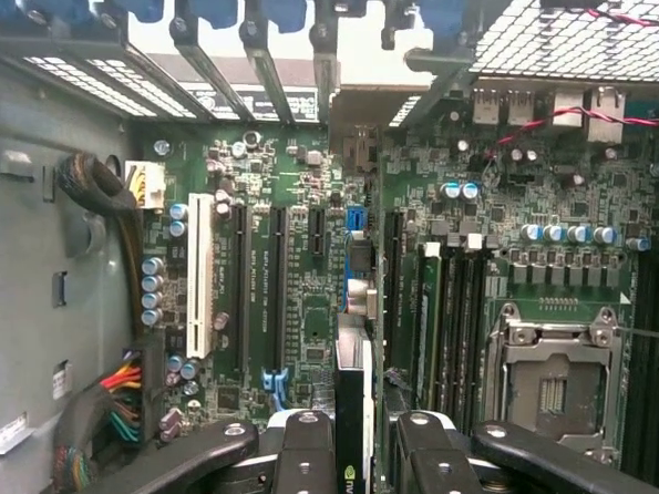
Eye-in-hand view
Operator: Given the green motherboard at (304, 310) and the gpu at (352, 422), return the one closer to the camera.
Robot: That would be the gpu.
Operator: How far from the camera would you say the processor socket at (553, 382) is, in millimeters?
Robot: 242 millimeters from the camera.
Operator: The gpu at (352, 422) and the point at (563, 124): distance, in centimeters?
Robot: Best guess: 17.2 centimeters.
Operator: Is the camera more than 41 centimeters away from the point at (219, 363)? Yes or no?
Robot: No
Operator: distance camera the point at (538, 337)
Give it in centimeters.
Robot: Somewhere near 23.8 centimeters.
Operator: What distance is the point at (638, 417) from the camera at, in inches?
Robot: 9.6 inches or so.
